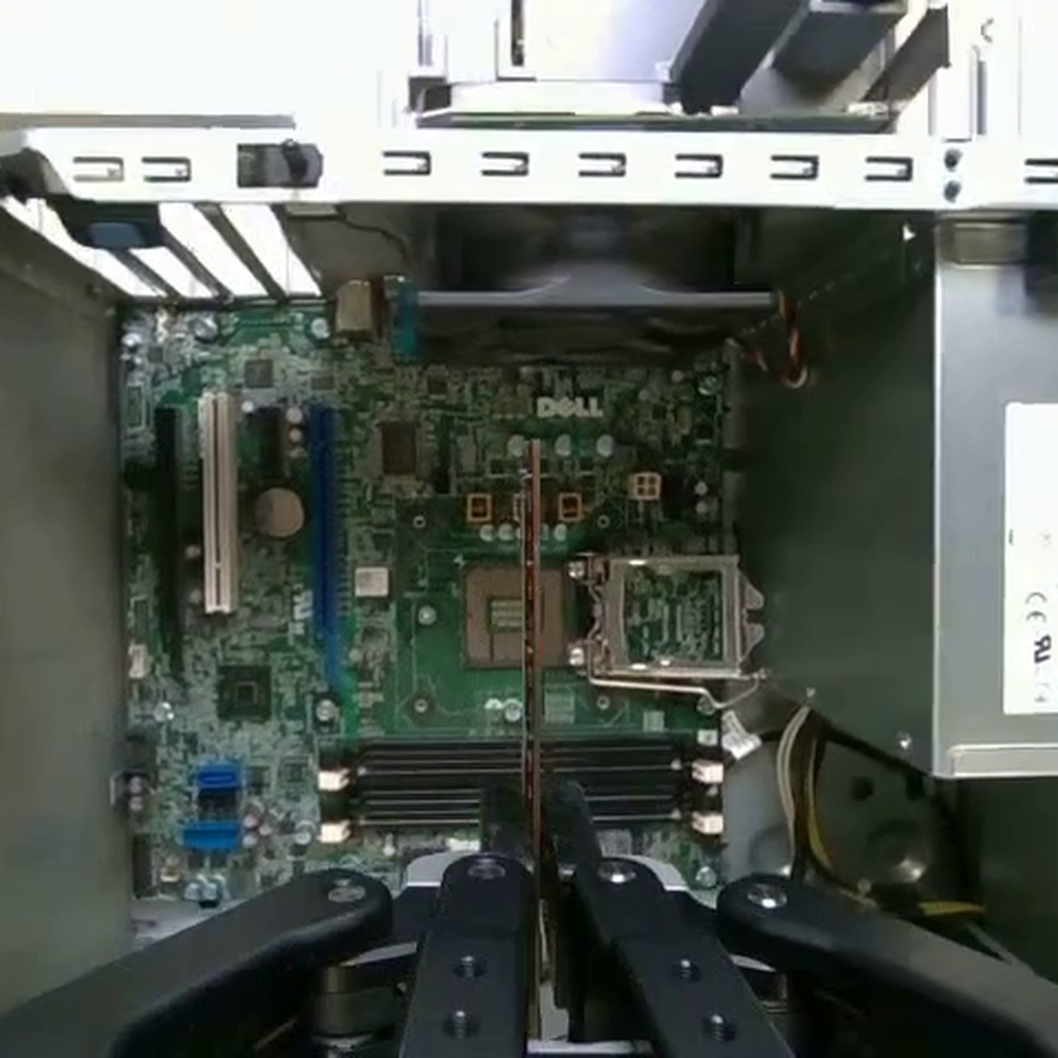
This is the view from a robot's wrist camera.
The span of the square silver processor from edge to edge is 6.0 cm.
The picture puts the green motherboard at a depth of 35.6 cm.
